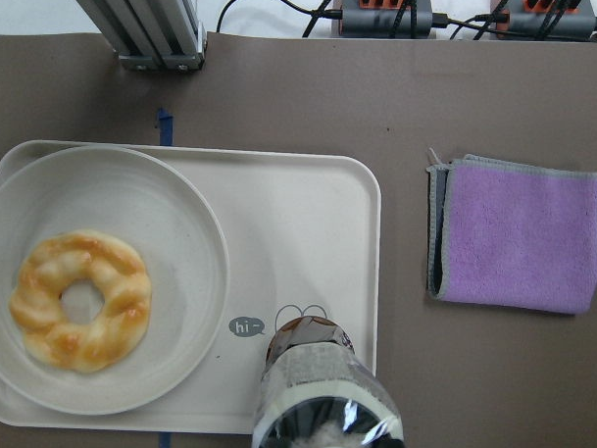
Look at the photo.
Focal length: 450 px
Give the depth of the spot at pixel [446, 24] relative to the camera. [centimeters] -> 47.2 cm.
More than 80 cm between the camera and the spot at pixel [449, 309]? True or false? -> False.
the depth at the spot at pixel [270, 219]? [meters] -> 0.374 m.
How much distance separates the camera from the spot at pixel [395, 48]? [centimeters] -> 39.0 cm.
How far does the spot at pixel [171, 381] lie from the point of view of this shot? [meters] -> 0.339 m.
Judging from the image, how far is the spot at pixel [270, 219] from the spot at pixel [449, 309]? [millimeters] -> 167 mm.
